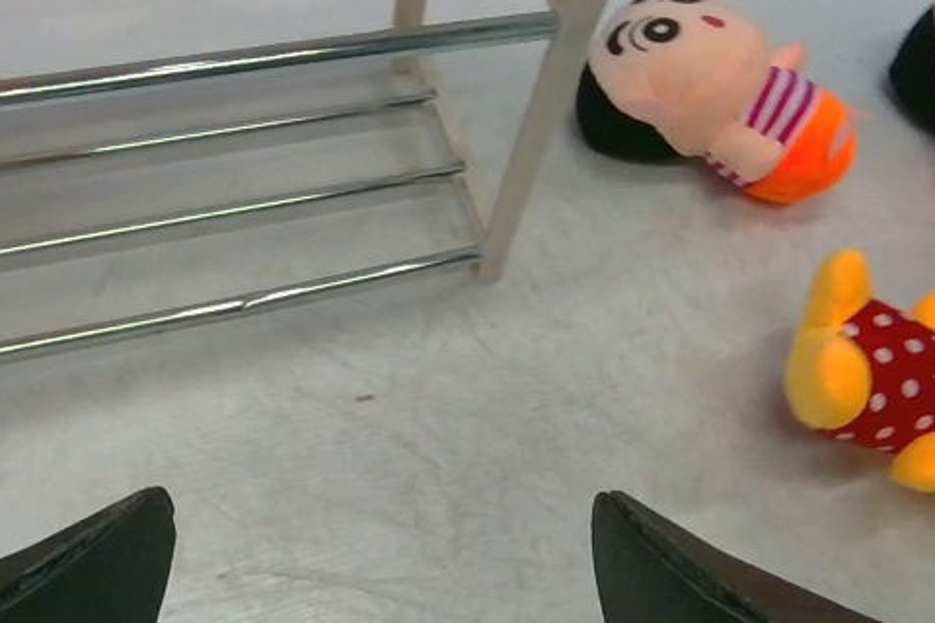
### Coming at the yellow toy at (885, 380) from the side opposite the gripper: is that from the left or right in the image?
Right.

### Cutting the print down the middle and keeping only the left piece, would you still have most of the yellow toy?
No.

